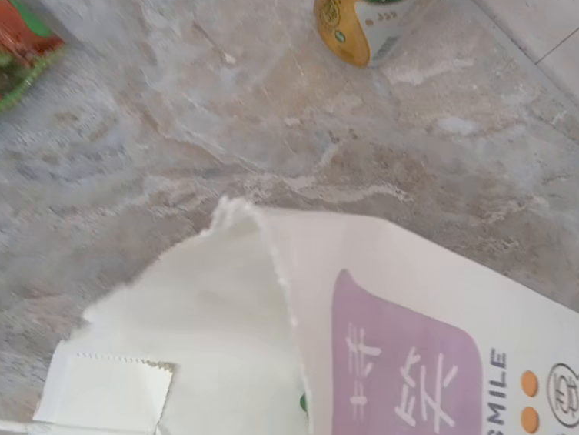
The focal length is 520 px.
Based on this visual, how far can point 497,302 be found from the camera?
0.567ft

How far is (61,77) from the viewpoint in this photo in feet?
1.035

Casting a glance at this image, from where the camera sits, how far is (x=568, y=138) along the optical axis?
0.418 m

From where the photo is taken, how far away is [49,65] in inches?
12.44

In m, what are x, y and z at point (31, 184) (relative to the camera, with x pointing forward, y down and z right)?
(0.295, -0.015, -0.141)

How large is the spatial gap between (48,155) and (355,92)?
200 millimetres

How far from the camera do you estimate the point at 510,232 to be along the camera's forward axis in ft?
1.242

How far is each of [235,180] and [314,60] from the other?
0.102 meters

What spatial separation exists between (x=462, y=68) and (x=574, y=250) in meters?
0.158

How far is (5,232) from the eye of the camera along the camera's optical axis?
0.284 metres

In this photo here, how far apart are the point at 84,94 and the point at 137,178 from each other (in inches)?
2.15

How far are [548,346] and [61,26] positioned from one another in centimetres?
30.7

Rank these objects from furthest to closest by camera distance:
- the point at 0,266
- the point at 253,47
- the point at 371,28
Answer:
the point at 253,47 → the point at 371,28 → the point at 0,266

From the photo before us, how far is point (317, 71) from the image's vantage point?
14.36 inches

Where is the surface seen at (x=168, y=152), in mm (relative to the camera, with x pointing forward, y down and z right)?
(321, -35, -72)

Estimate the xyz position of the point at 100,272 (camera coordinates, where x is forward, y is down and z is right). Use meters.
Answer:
(0.291, 0.030, -0.104)

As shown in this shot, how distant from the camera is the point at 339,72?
37.0 cm

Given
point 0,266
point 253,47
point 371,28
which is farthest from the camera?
point 253,47

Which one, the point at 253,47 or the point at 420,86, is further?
the point at 420,86

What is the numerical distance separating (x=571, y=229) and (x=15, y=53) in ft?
1.284

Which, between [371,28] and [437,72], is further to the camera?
[437,72]

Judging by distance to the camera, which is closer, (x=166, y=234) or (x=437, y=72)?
(x=166, y=234)

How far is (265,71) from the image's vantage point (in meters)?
0.354
